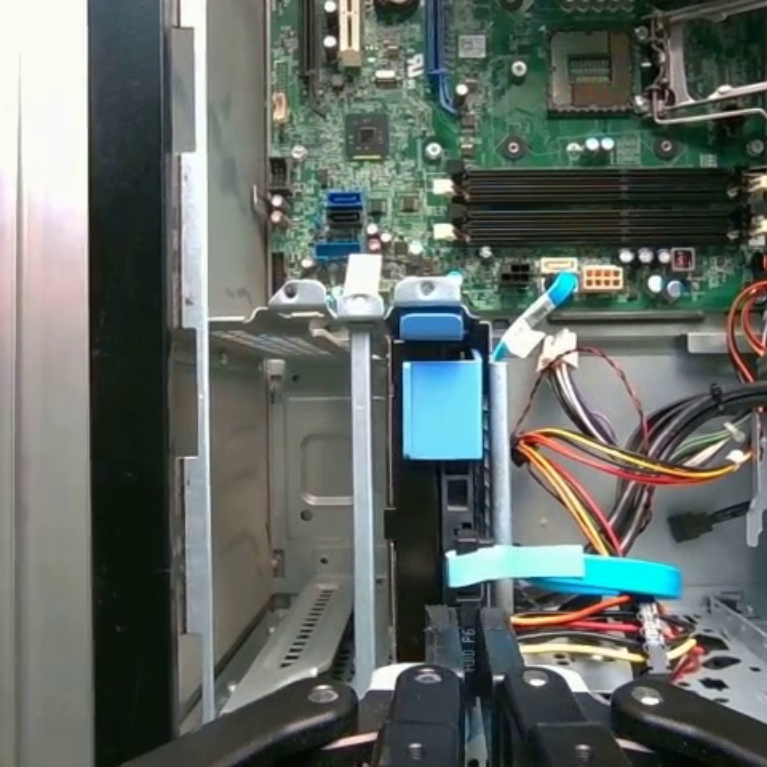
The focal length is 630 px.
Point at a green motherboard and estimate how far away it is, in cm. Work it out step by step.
Position in the image: (451, 88)
Edges: (272, 156), (763, 156)
Apparent span = 763 - 272 = 491 px
Physical span ≈ 24.0 cm
Depth = focal length × physical span / apparent span = 630 × 24.0 / 491 = 30.8 cm
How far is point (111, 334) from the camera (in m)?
0.151
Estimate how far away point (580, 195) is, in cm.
30.3
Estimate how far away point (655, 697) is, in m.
0.103
